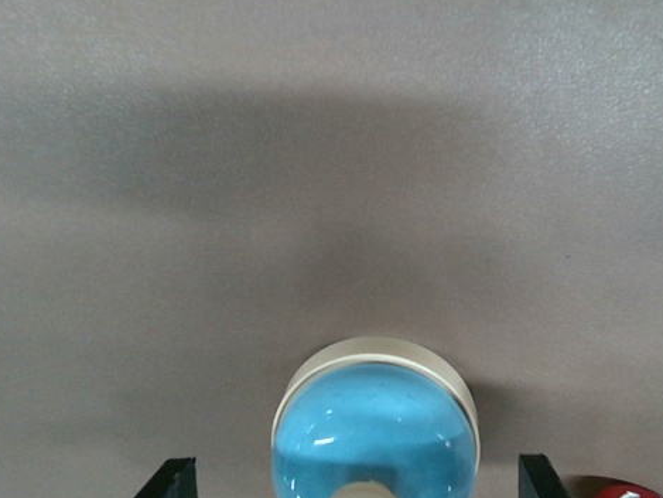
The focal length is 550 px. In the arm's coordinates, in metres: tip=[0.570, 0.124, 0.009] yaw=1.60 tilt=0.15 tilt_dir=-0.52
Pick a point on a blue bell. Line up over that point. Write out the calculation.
Blue bell: at (375, 449)
Going straight down, the gripper lands at: (357, 466)
Offset right in the picture ≈ 0.008 m
Offset up in the picture ≈ 0.019 m
Picture right, in the arm's axes = (cos(yaw), sin(yaw)) = (cos(1.60), sin(1.60)) = (-0.029, 1.000)
Picture up, in the arm's axes = (-sin(yaw), cos(yaw)) = (-1.000, -0.029)
Move = offset right × picture right + offset up × picture up = 0.008 × (-0.029, 1.000) + 0.019 × (-1.000, -0.029) = (-0.019, 0.007) m
Target = tip + move = (0.570, 0.124) + (-0.019, 0.007) = (0.551, 0.131) m
Length of the move = √((-0.019)² + 0.007²) = 0.02025 m
Lined up to begin with (within 0.02 m)? 0.02025 ≥ 0.02, so no
